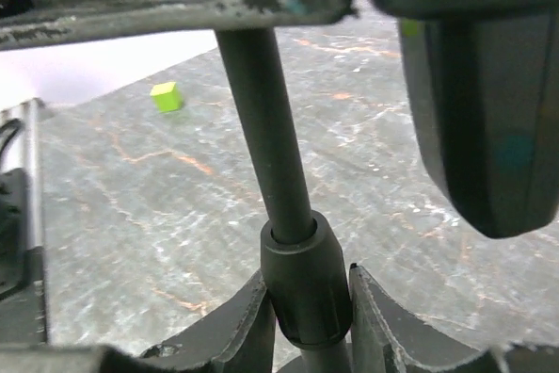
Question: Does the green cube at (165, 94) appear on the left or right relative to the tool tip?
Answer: Left

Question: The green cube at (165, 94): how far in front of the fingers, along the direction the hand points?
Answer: 13.7 inches

